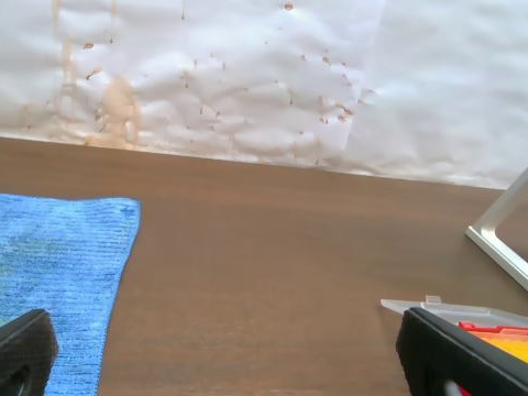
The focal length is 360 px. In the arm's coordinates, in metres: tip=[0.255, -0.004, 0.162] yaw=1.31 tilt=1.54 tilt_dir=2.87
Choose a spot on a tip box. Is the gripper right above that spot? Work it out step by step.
Tip box: at (524, 341)
Going straight down, the gripper lands: below the image
Error right in the image: about 0.233 m
Error up in the image: about 0.122 m
Image right, in the arm's axes = (cos(yaw), sin(yaw)) = (cos(1.31), sin(1.31)) = (0.258, 0.966)
Image up, in the arm's axes = (-sin(yaw), cos(yaw)) = (-0.966, 0.258)
Move = error right * image right + error up * image up = 0.233 * (0.258, 0.966) + 0.122 * (-0.966, 0.258) = (-0.058, 0.257) m
New position = tip + move = (0.255, -0.004) + (-0.058, 0.257) = (0.197, 0.253) m
Distance to move = sqrt((-0.058)^2 + 0.257^2) = 0.263 m
Lined up (within 0.02 m)? 0.263 >= 0.02, so no
